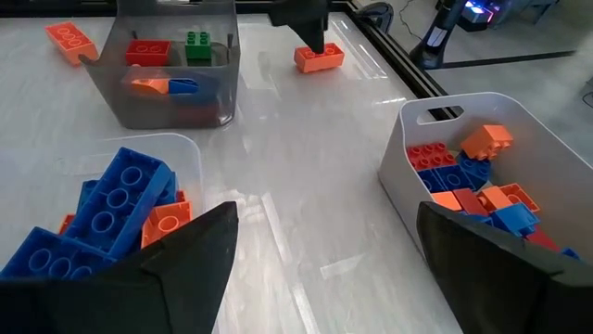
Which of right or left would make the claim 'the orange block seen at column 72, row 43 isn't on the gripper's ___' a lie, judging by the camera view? left
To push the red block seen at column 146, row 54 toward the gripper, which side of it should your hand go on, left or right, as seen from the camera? left
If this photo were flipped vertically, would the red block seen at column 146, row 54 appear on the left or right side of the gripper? left
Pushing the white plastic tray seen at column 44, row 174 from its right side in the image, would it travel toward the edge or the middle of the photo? the edge
